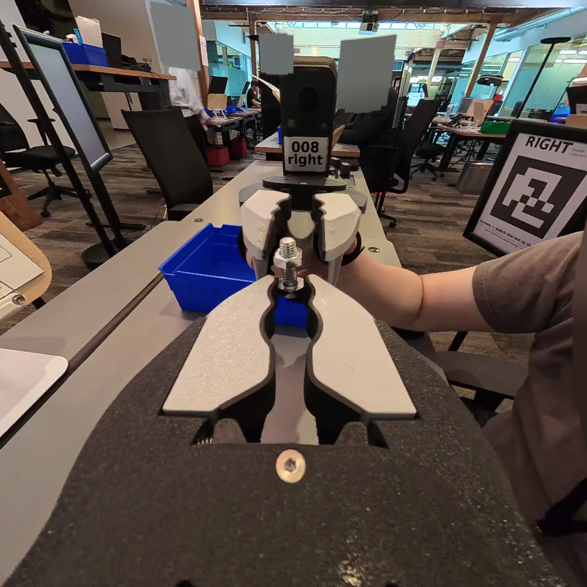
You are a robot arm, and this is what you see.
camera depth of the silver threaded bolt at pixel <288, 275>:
0.12 m
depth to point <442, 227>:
2.64 m
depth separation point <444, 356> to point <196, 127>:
3.00 m
